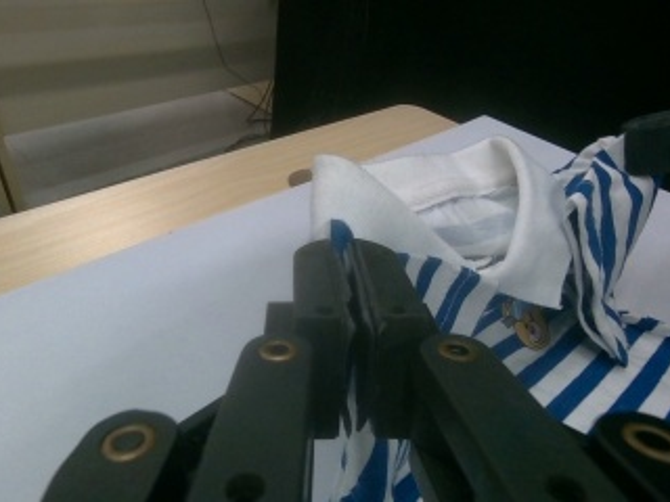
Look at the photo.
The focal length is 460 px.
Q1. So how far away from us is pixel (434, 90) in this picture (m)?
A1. About 1.243 metres

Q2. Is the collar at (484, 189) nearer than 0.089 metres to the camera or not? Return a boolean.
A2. False

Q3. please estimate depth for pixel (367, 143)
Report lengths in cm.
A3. About 47.3 centimetres

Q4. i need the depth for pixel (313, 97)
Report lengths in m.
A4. About 1.311 metres

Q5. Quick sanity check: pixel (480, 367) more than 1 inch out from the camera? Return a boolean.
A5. True

